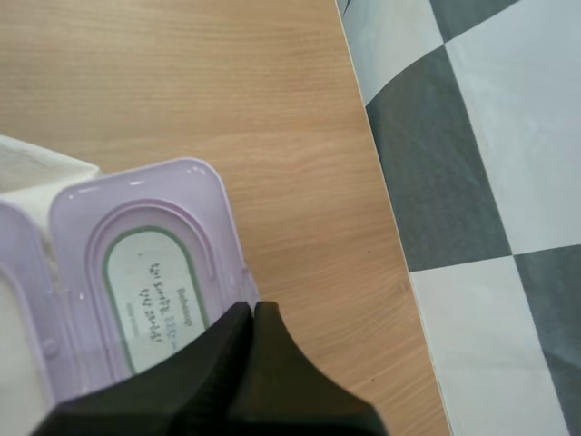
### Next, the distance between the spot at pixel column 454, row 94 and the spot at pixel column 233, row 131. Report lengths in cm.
about 16.1 cm

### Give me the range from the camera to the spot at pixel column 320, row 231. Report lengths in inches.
about 10.3 in

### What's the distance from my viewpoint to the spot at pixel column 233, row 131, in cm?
about 24.6 cm

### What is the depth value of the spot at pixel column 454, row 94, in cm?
about 25.3 cm

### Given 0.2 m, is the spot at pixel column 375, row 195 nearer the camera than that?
nope

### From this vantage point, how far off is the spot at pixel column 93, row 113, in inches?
about 8.1 in

